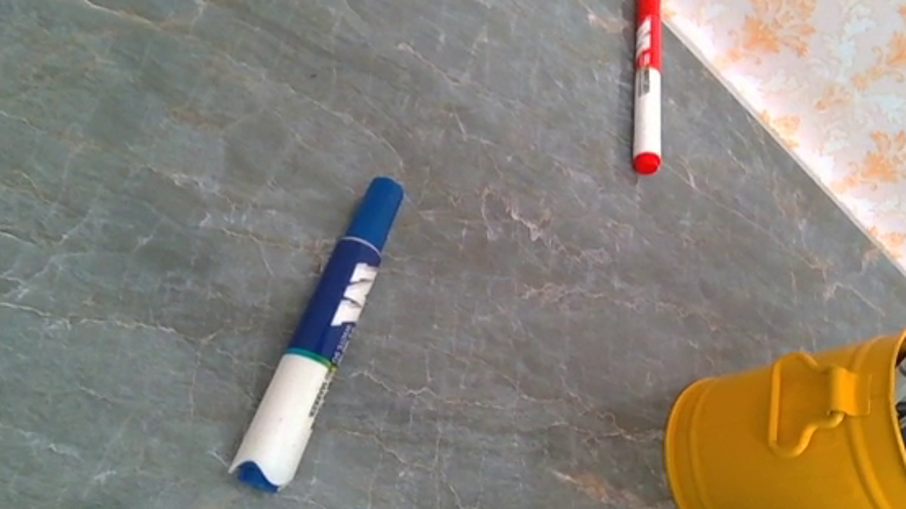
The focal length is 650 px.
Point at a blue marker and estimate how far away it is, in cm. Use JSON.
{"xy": [272, 449], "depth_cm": 20.7}
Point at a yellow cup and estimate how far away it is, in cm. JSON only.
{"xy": [784, 449], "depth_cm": 25.6}
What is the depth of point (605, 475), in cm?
29.8
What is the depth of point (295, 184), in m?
0.259
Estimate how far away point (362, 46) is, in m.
0.296
